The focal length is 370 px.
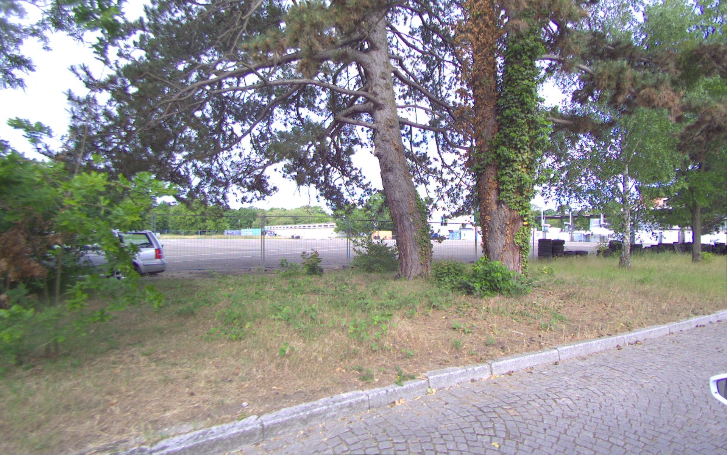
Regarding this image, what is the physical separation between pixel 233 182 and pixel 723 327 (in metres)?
13.1

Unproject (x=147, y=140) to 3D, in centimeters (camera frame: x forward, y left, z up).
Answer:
(764, 449, 177)

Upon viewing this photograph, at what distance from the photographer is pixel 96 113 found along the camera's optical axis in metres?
6.21

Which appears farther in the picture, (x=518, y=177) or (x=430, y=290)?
(x=518, y=177)

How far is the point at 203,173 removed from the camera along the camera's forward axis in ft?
45.4

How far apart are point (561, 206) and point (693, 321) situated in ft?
31.3

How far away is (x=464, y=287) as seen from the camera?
730cm

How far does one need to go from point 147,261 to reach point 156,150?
340cm

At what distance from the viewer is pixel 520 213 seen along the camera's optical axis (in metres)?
7.28

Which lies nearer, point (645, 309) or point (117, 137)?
point (117, 137)

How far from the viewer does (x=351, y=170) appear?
52.7ft

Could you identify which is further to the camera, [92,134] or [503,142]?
[503,142]

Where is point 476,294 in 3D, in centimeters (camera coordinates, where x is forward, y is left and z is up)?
(694, -206, -115)

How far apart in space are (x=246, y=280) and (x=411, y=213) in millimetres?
4112

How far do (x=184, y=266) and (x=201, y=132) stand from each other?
6.26 meters

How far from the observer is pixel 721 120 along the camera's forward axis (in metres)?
7.33

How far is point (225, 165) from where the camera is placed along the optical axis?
13.2 metres

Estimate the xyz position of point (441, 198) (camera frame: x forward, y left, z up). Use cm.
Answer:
(1510, -304, 124)

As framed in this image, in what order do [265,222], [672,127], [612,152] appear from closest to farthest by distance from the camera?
1. [672,127]
2. [265,222]
3. [612,152]

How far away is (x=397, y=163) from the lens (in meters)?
9.17

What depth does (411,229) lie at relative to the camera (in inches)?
348

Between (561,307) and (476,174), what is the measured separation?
118 inches

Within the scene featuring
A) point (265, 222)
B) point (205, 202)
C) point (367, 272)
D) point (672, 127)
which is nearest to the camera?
point (672, 127)
